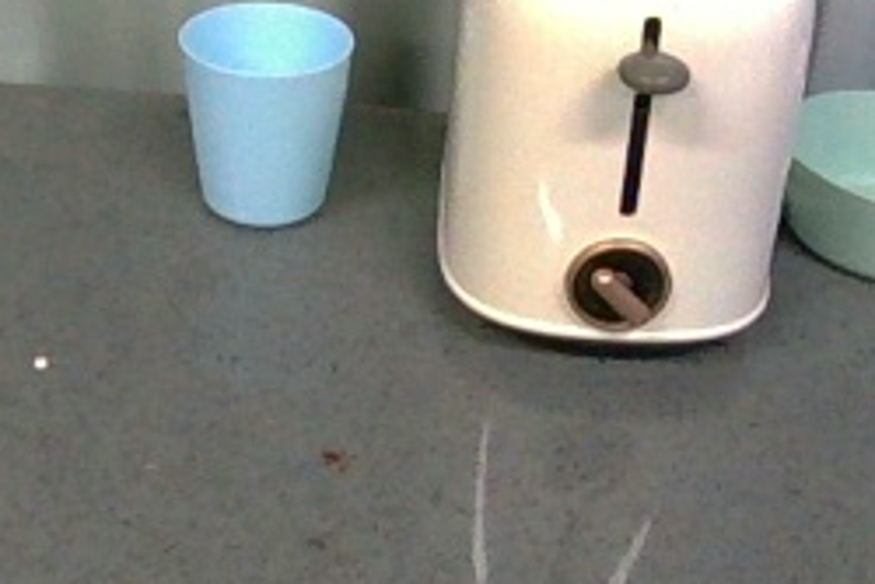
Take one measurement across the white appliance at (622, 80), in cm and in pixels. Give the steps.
Real size ≈ 12.5 cm
Endpoints: (457, 63), (799, 99)
Apparent size = √((799 - 457)² + (99 - 63)²) = 344 px
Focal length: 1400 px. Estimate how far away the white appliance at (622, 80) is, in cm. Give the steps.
Distance = focal length × real size / apparent size = 1400 × 12.5 / 344 = 50.9 cm
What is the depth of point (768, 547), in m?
0.477
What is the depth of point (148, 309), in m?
0.590
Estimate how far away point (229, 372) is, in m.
0.554
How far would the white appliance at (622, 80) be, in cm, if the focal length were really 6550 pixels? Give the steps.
Distance = focal length × real size / apparent size = 6550 × 12.5 / 344 = 238.0 cm
